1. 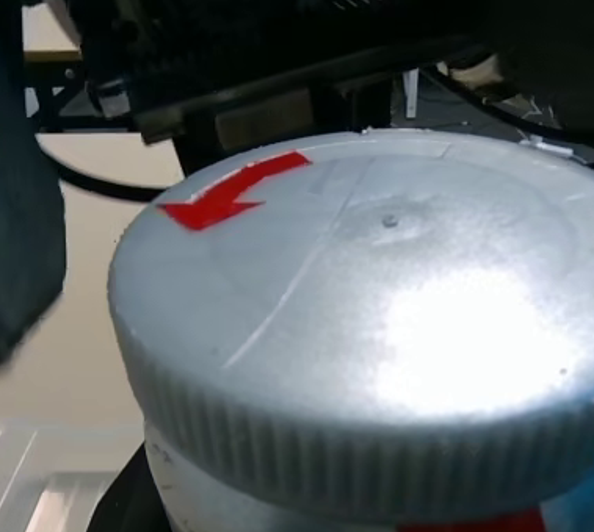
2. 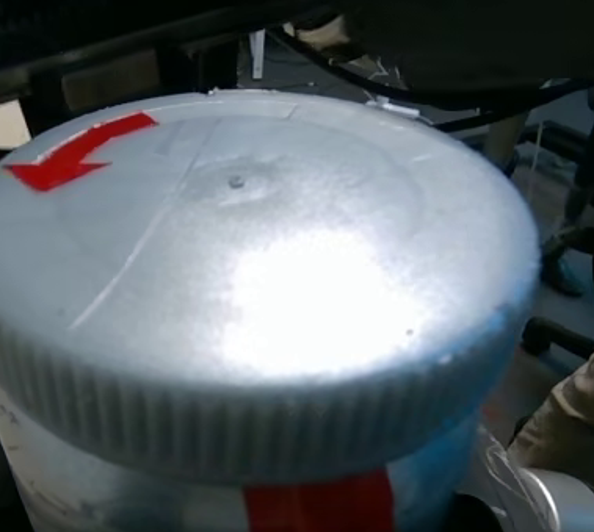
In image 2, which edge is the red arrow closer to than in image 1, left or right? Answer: left
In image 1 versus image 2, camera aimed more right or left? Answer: left
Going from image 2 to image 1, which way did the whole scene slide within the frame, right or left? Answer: right
